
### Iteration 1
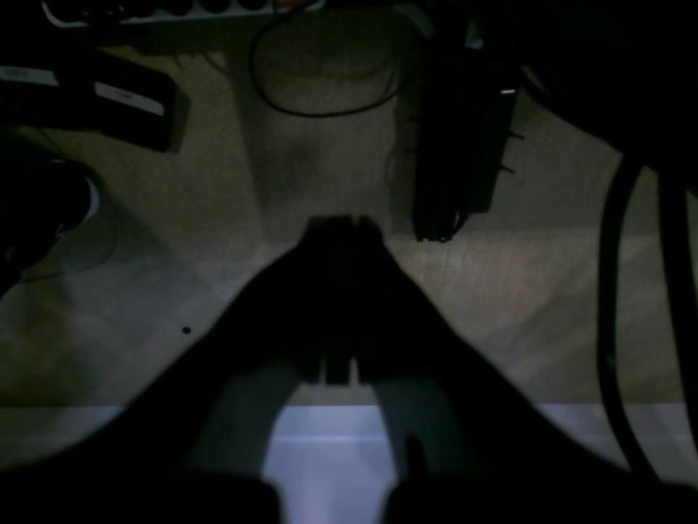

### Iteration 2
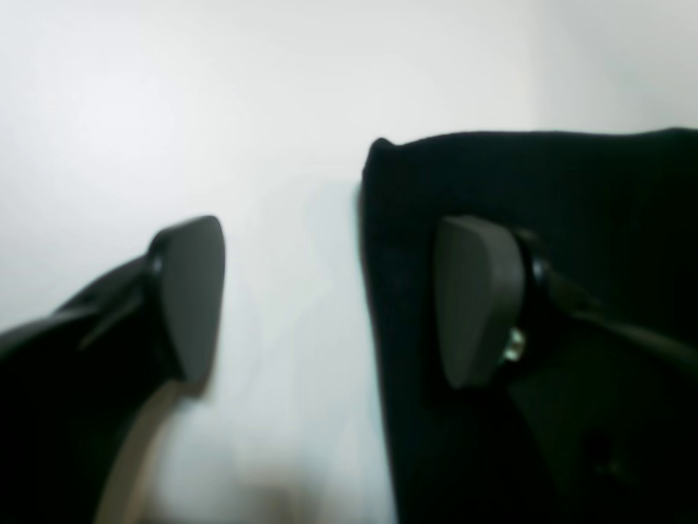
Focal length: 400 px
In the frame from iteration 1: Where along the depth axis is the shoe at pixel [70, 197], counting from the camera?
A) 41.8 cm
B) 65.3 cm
B
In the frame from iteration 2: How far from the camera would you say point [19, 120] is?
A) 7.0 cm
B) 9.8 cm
B
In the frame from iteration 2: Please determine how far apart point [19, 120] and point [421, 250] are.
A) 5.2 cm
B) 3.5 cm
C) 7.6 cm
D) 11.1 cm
D
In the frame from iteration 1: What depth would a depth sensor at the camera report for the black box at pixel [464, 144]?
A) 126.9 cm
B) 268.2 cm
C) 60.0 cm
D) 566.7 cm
C
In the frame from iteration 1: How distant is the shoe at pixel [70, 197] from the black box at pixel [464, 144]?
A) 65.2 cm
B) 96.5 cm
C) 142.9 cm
A
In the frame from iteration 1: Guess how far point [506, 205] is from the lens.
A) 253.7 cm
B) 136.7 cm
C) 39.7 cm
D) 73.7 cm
D
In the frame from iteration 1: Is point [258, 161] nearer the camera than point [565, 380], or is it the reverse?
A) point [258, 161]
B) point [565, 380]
A
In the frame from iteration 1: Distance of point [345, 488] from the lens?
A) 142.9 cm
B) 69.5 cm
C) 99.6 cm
C
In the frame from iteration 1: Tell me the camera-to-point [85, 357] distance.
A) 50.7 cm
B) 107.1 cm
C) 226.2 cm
B
